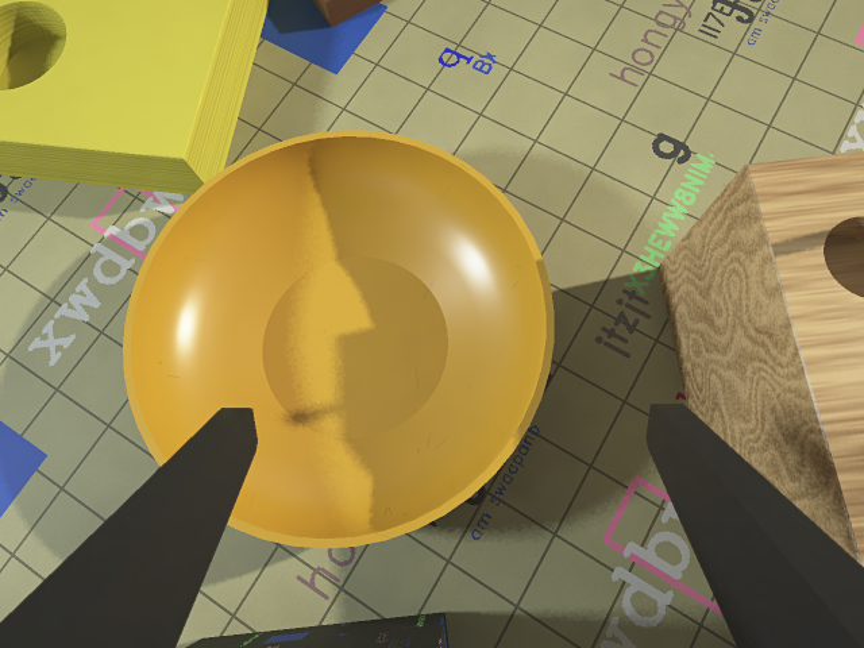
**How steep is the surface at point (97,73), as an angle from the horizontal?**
0 deg

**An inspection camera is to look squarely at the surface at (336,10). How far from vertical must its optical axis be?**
90 deg

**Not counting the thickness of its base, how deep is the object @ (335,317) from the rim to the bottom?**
0.04 m

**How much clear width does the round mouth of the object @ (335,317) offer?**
0.14 m

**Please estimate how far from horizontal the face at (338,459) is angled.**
23 deg

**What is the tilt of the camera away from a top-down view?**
17 deg

